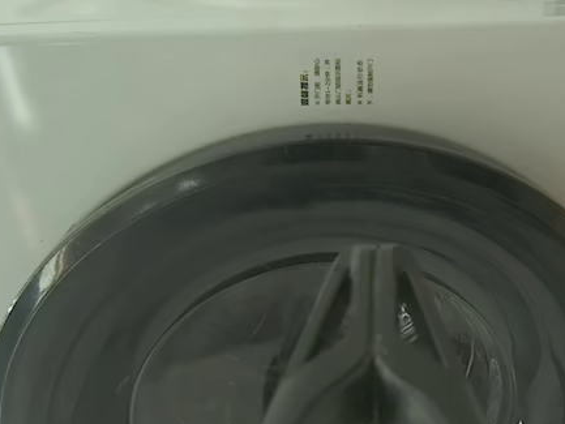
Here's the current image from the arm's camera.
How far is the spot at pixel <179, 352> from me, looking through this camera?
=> 19.3 inches
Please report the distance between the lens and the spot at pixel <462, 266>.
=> 17.5 inches
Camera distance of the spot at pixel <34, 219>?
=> 17.9 inches
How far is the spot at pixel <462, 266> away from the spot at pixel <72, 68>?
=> 11.0 inches
